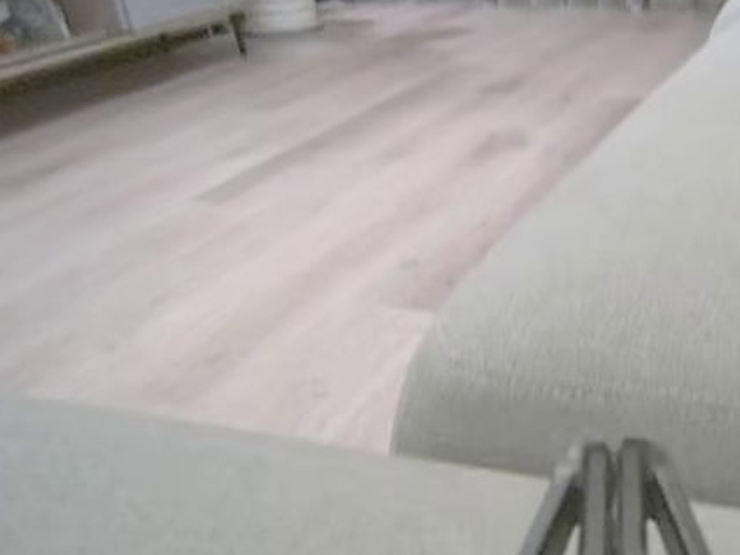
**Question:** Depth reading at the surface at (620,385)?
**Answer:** 0.45 meters

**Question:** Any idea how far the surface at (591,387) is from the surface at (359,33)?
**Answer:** 2.97 meters

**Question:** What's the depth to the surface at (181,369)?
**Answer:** 1.26 meters

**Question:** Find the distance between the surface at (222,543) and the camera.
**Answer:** 0.32 meters

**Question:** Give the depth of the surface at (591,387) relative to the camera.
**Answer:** 0.46 meters

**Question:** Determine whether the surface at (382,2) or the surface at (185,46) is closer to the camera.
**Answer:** the surface at (185,46)

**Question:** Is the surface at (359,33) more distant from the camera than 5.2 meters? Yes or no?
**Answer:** no

